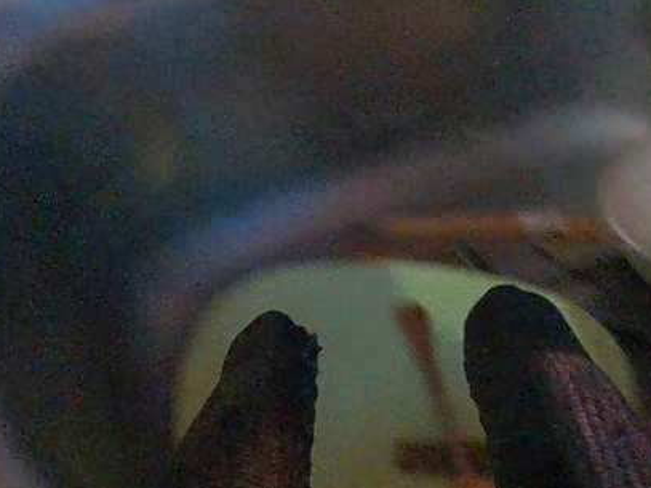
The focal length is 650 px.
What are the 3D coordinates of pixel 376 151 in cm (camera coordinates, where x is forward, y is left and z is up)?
(46.8, -3.7, 6.5)

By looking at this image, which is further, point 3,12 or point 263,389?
point 3,12

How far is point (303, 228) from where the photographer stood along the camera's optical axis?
0.441 metres

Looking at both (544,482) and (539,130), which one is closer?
(544,482)

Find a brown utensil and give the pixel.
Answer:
(442, 445)

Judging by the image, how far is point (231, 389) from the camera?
0.078 metres

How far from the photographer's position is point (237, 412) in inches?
2.86

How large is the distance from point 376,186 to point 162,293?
174 mm

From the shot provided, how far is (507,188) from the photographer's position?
0.475 meters

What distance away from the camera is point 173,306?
38.2 cm

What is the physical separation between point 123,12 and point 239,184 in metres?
0.117

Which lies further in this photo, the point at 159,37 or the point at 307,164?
the point at 307,164

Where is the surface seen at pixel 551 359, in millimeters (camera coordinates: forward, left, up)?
(76, -27, -14)

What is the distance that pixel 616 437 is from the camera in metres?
0.063

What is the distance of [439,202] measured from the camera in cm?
47.0

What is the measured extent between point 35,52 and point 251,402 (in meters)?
0.318

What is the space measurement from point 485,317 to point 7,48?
33.0 centimetres

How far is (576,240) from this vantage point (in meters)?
0.426
